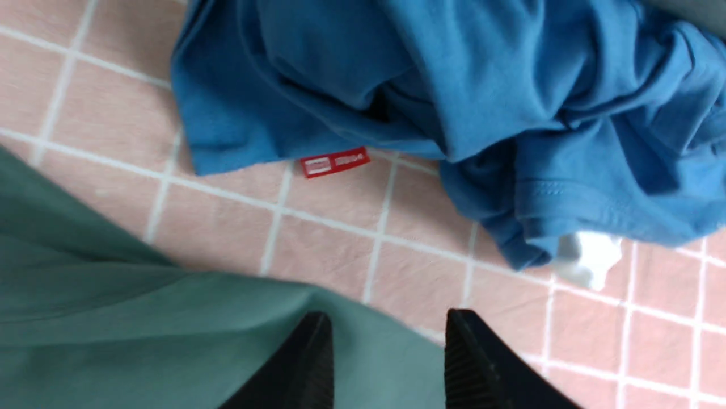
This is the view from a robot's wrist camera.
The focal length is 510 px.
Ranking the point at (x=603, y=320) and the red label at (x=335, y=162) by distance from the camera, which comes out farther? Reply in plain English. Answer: Comparing the point at (x=603, y=320) with the red label at (x=335, y=162), the object at greater depth is the point at (x=603, y=320).
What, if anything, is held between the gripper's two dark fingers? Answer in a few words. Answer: Nothing, the gripper is open
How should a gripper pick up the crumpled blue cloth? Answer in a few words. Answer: Pinch a raised fold and lift
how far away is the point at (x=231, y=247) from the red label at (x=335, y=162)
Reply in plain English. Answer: From the red label at (x=335, y=162) to the point at (x=231, y=247) it is 2.3 inches.
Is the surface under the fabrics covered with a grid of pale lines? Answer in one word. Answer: Yes
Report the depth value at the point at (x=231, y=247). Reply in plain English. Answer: The camera sees the point at (x=231, y=247) at a depth of 8.4 inches.
